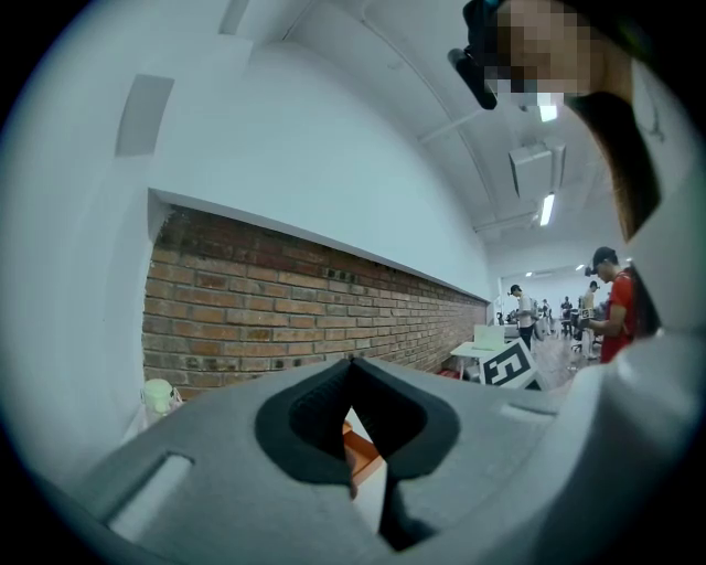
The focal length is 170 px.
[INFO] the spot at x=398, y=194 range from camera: 42in.
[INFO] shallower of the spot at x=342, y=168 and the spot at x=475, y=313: The spot at x=342, y=168.
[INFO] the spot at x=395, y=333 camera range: 43in.
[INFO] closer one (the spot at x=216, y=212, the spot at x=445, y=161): The spot at x=216, y=212.
